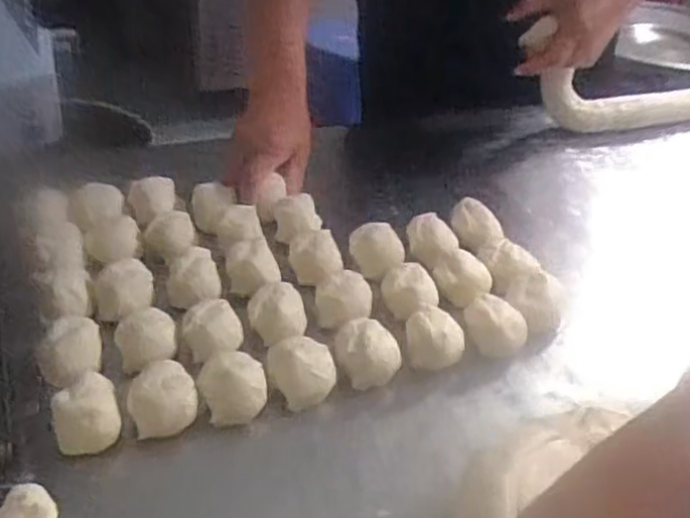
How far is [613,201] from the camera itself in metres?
1.046

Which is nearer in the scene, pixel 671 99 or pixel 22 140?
pixel 671 99

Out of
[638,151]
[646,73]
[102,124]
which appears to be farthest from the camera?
[646,73]

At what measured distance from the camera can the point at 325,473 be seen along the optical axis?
1.667 ft

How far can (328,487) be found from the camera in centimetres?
49.7

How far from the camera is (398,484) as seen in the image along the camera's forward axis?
1.637 feet

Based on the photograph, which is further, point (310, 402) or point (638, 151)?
point (638, 151)

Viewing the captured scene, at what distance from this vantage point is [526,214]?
0.789 metres

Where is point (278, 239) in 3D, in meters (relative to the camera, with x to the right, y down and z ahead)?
(-0.064, -0.019, 0.702)

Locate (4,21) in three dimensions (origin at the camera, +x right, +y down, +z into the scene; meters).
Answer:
(-0.536, -0.374, 1.128)

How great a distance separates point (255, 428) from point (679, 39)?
223.0cm

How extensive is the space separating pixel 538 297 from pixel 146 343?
1.061 feet

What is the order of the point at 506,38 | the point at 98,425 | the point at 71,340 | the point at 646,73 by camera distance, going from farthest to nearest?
the point at 646,73 > the point at 506,38 > the point at 71,340 > the point at 98,425

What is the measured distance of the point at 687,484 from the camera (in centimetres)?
28.3

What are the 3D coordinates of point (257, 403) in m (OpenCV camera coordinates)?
(-0.063, 0.104, 0.522)

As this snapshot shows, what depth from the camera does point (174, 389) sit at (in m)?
0.508

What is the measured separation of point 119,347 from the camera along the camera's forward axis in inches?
21.85

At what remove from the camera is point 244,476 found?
1.630ft

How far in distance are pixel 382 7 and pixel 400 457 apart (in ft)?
1.660

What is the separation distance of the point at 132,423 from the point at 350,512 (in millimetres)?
163

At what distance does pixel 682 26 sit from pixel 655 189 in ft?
4.958

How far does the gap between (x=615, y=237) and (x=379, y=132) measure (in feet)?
1.337

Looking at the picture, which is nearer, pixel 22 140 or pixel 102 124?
pixel 22 140
